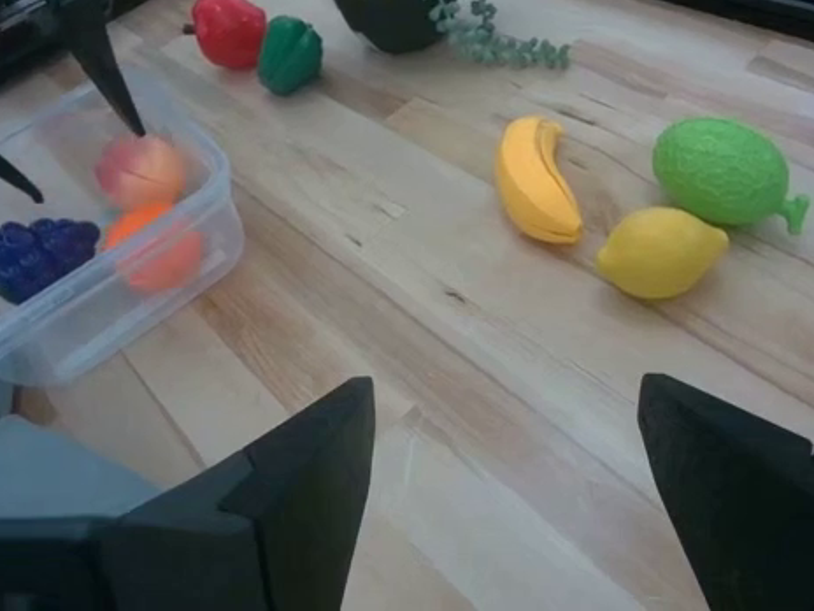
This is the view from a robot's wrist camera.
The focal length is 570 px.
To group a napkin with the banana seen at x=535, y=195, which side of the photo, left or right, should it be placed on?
right

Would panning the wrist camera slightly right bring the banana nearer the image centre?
yes

